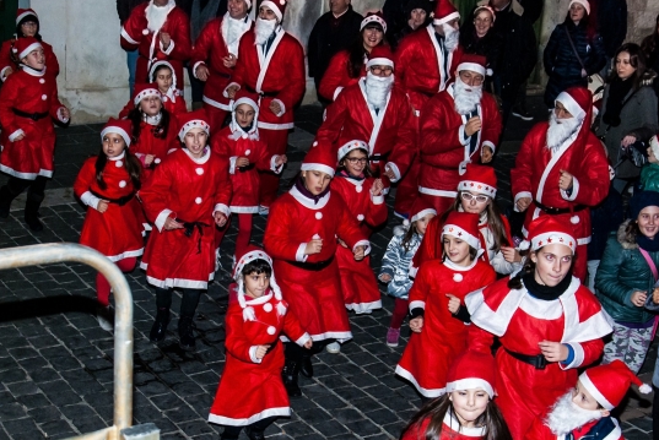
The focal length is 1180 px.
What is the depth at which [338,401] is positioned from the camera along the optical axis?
8649 millimetres

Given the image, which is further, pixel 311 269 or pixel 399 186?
pixel 399 186

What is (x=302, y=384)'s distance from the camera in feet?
29.2

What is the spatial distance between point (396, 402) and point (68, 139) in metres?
7.38

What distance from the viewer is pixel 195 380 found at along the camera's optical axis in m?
8.80

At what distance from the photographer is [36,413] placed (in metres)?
8.08

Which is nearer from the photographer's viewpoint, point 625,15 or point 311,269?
point 311,269

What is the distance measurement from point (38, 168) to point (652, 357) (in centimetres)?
591

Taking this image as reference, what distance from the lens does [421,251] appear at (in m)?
8.76

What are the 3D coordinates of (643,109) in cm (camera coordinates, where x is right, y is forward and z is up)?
(292, 1100, 103)

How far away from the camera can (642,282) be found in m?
8.43

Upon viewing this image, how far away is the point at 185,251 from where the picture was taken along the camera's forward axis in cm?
911

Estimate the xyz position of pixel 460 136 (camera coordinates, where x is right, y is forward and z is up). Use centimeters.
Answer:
(118, 1061, 75)

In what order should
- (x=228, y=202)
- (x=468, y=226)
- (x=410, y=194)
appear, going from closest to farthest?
(x=468, y=226)
(x=228, y=202)
(x=410, y=194)

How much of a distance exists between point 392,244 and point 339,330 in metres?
1.05

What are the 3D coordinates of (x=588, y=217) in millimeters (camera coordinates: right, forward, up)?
(2175, 9922, 21)

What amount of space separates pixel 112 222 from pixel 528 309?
3.91 m

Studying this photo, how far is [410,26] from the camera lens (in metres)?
14.3

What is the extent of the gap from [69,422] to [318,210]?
2.29 meters

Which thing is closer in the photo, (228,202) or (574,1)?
(228,202)

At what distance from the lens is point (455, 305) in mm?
7728

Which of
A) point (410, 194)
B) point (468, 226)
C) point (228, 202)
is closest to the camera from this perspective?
point (468, 226)

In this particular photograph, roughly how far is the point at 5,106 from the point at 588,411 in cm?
713
